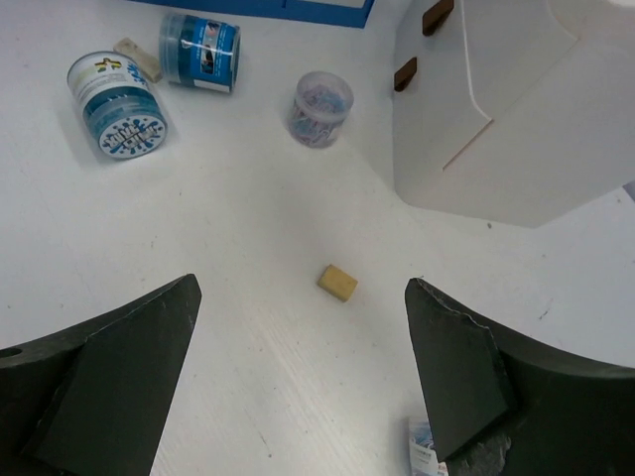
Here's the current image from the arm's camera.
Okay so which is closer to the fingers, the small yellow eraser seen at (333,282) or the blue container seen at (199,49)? the small yellow eraser
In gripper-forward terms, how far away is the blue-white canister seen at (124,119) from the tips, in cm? about 20.4 cm
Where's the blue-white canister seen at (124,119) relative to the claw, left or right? left
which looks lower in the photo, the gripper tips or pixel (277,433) pixel (277,433)
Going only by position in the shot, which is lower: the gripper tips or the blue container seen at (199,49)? the gripper tips
